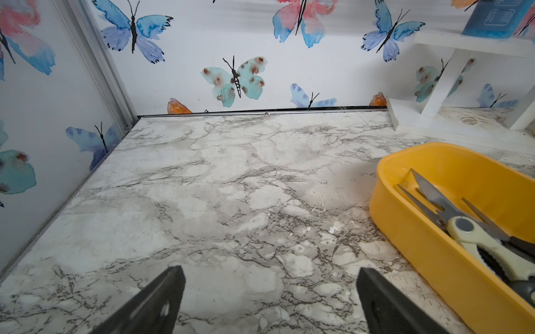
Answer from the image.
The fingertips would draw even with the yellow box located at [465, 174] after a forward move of 15.8 cm.
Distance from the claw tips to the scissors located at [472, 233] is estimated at 22.7 cm.
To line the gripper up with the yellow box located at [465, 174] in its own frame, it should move 26.1 cm right and 2.9 cm down.
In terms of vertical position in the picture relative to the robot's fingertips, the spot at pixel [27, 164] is further up.
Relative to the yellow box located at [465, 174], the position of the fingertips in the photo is lower.
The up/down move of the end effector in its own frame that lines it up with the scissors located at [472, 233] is 5.1 cm down.
